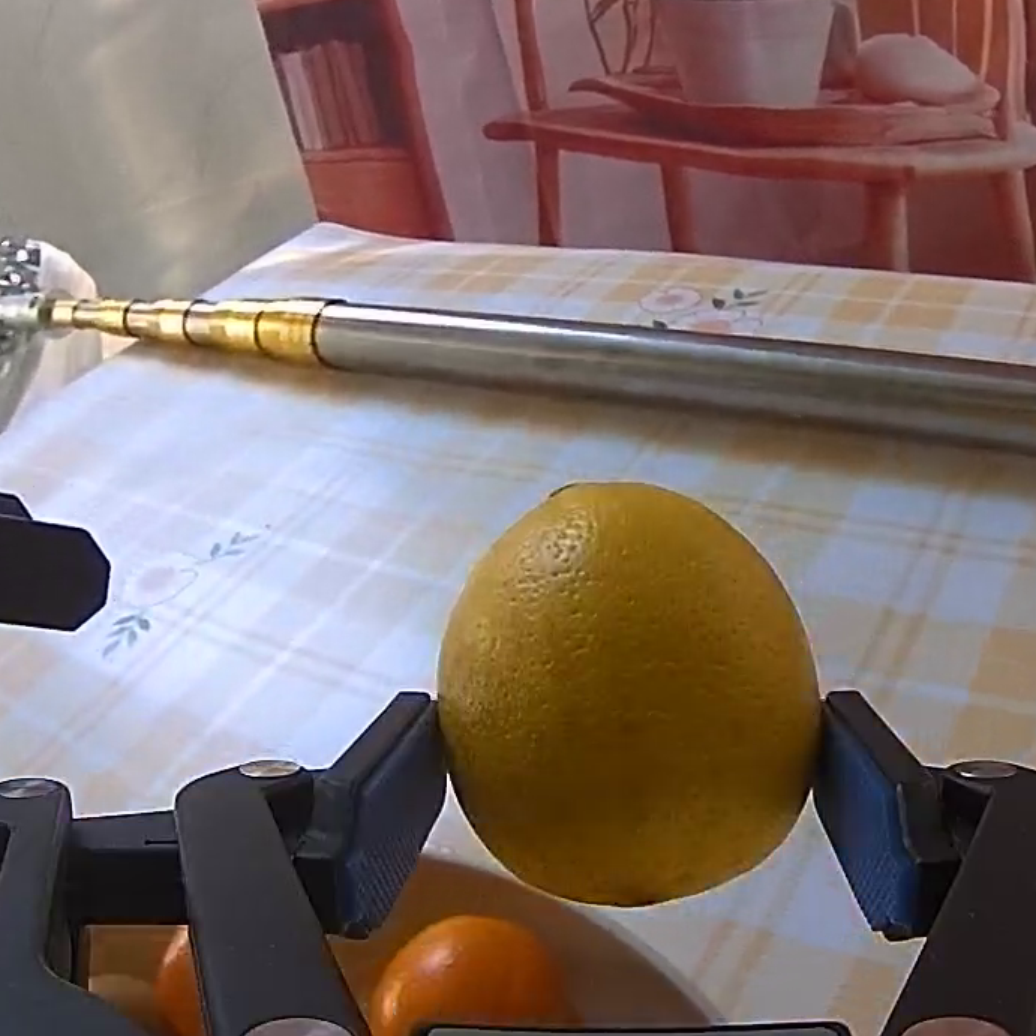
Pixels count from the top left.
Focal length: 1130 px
Were the wrist camera rolled upside down about its lens axis, would the lemon at (630, 691) show up to the right or left of the oranges at (465, 984)?
[a] right [b] left
b
Once the picture is given a quarter turn to the left, is the oranges at (465, 984) positioned higher or lower than the lemon at (630, 691)?
[a] higher [b] lower
b
Would `dist(the lemon at (630, 691)) < dist(the oranges at (465, 984))` evaluate to true, with dist measured from the camera?
[a] no [b] yes
b
Which of the oranges at (465, 984) or the lemon at (630, 691) leaves more empty space between itself and the bottom of the image?
[a] the lemon [b] the oranges
a
Under the rule 'ignore the lemon at (630, 691) unless it is the nearer of it and the oranges at (465, 984) to the lens', is the lemon at (630, 691) ignored?
[a] no [b] yes
a
